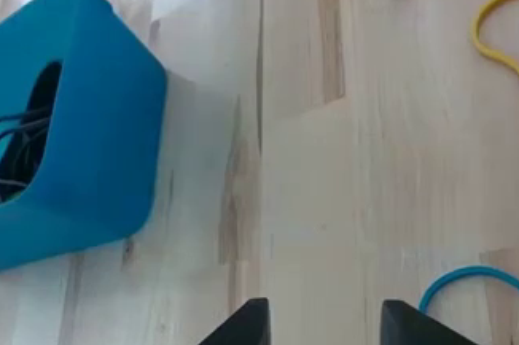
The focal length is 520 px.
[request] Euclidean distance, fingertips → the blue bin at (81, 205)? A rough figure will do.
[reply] 16 centimeters.
